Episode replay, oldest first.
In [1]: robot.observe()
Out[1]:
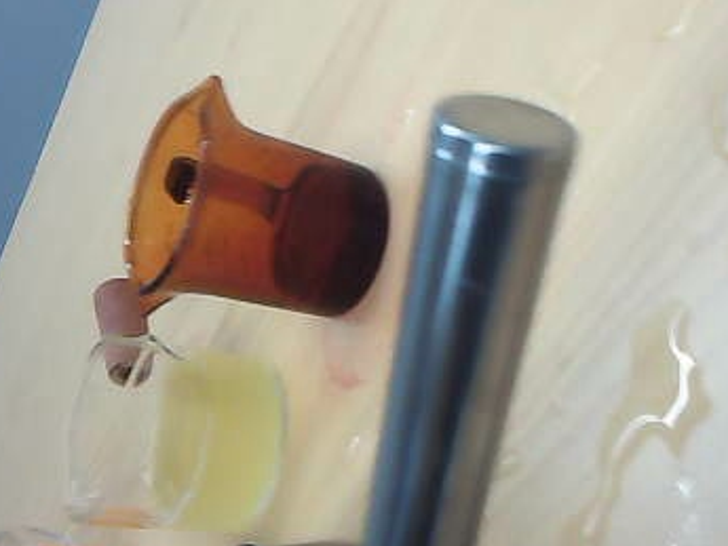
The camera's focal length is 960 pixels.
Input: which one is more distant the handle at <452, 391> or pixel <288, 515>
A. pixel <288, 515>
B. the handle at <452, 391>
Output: A
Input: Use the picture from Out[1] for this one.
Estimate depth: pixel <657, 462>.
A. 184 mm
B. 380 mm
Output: A
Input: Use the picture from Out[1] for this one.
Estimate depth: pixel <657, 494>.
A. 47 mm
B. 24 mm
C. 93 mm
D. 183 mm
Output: D
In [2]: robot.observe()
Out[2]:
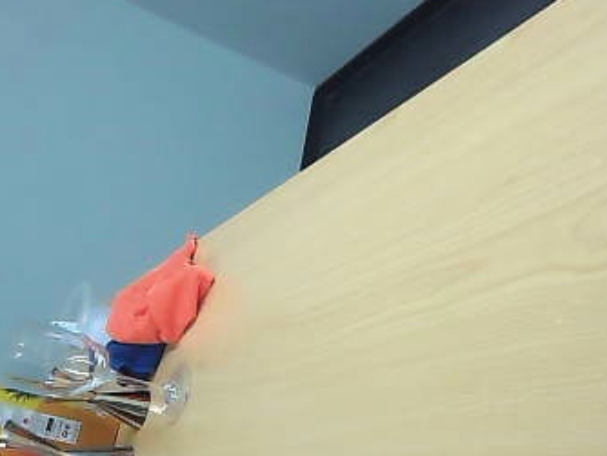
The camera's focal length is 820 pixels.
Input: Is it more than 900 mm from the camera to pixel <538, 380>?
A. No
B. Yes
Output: A
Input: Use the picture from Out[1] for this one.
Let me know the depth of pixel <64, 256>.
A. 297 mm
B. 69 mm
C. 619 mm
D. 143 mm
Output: C
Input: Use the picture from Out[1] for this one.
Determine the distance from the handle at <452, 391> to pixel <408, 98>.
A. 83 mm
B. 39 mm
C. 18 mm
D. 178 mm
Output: D
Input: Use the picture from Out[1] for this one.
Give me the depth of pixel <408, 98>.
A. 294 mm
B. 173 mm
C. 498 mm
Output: A
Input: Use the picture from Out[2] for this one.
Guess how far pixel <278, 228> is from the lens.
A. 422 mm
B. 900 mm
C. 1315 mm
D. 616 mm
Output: B
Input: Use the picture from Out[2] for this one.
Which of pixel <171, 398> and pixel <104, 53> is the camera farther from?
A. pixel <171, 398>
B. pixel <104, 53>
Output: B
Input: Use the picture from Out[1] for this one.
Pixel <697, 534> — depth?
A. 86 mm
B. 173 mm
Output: B
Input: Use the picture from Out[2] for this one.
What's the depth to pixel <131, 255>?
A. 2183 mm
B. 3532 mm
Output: A
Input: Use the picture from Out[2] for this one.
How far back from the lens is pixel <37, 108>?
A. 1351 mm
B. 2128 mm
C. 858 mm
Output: B
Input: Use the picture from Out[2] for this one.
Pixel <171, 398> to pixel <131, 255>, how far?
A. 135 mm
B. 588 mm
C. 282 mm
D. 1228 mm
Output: D
